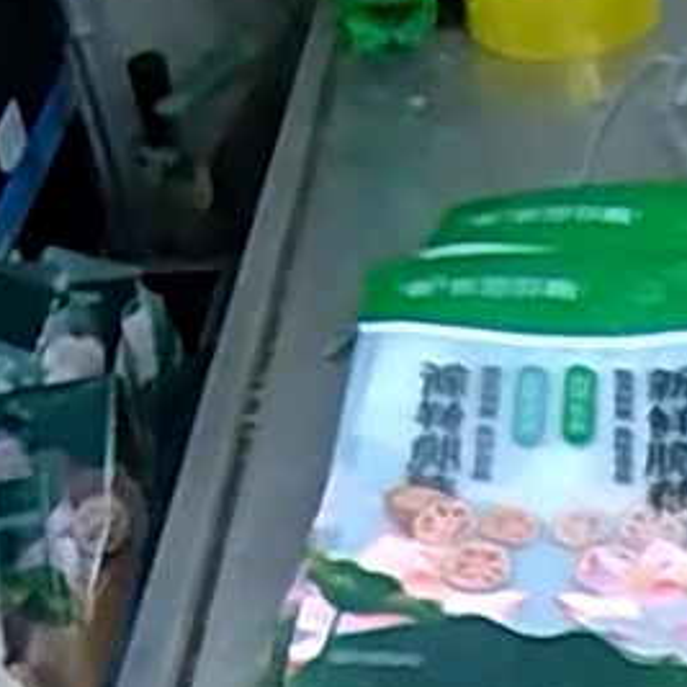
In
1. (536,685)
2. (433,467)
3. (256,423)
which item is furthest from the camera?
(256,423)

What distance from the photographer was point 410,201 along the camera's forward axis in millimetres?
1008

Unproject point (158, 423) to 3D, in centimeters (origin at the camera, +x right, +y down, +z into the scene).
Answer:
(-9.4, 4.1, 80.7)

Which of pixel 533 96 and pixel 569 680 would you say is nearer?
pixel 569 680

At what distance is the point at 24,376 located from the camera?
0.839 meters

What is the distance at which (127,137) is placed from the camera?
118.3 centimetres

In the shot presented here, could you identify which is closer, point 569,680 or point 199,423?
point 569,680

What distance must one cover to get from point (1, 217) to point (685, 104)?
1.626 ft

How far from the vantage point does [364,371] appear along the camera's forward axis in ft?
2.538

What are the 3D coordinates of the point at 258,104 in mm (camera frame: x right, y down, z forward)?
(-68, -191, 1284)

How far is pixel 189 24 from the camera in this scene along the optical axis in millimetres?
1217

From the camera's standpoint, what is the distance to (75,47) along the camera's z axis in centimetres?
117.0

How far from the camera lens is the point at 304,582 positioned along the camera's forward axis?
65.7 cm

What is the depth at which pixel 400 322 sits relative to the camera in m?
0.782

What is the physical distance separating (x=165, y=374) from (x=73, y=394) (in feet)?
0.159

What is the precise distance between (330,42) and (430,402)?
14.21 inches

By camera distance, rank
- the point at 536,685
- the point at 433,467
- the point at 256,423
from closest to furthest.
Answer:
the point at 536,685
the point at 433,467
the point at 256,423

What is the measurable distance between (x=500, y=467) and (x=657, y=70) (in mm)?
364

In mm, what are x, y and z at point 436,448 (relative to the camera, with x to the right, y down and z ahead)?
(42, 48, 717)

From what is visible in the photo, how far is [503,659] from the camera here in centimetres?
62.0

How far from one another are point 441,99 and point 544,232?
0.705 feet

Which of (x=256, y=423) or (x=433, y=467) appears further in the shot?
(x=256, y=423)

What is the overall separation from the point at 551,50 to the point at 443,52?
0.072 meters
